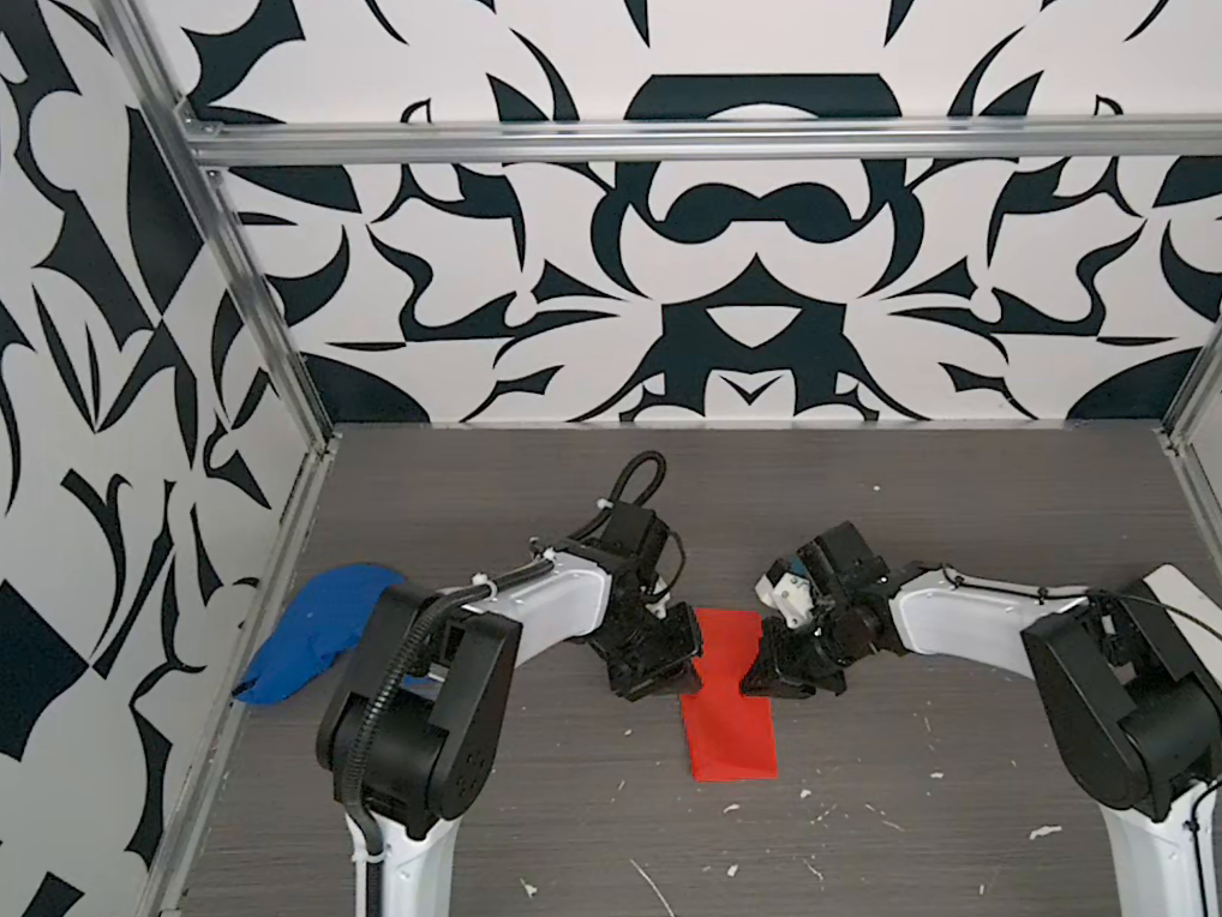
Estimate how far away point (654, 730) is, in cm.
95.3
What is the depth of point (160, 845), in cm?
92.6
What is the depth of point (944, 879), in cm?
86.2
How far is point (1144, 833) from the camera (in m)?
0.581
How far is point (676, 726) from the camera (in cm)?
95.7
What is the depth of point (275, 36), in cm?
89.4
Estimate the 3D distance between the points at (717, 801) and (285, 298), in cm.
80.6
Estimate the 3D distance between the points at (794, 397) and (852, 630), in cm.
52.6
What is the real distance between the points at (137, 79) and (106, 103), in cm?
4.7
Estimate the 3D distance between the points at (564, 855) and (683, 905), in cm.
12.4
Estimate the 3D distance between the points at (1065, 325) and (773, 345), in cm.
38.1
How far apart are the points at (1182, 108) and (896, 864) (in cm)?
83.5
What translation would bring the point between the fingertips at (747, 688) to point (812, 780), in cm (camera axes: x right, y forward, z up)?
6.3, -6.8, -8.1
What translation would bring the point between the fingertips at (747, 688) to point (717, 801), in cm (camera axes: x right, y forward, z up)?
-3.3, -7.8, -9.9
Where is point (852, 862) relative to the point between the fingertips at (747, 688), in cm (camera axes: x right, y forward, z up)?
9.6, -11.9, -14.4
